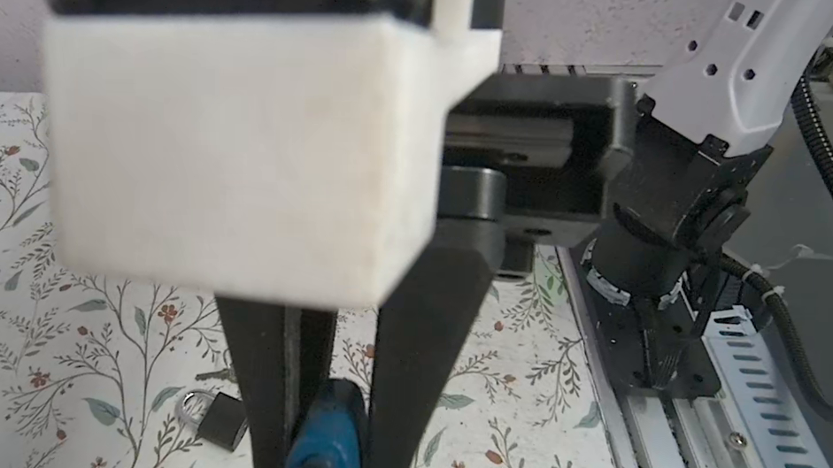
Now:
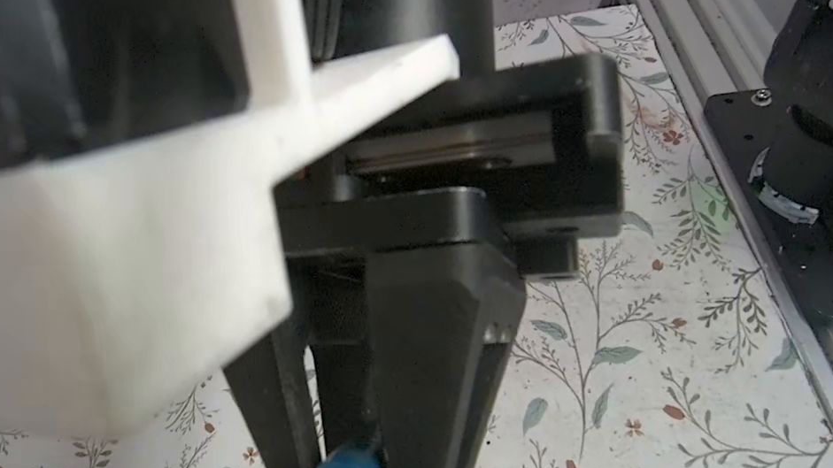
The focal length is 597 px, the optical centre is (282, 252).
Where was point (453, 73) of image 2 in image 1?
moved
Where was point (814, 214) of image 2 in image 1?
[627, 297]
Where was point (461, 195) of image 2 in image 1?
moved
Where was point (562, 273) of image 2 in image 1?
moved
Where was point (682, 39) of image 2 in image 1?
hidden
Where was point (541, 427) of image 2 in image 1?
hidden
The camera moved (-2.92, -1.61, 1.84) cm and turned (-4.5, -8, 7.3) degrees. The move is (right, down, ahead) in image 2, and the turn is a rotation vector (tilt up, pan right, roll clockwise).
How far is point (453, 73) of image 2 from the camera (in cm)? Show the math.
In image 1: it moved, so can't triangulate
Depth by eye ≈ 10.2 cm
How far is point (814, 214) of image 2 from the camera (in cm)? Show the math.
In image 1: (627, 297)
Lens distortion: small
Corrected for the turn = (627, 297) rotated by (4.5, 8, -7.3) degrees = (749, 198)
Disparity in x = 749 − 814 = -65 px
Pixels from centre = 749 − 282 = 467 px
Depth = (focal length × move right − pixels from centre × move ahead) / disparity = (597 × (-2.92) − 467 × 1.84) / (-65) = (-1743.24 − 859.28) / (-65) = -2602.52 / (-65) = 40.0 cm
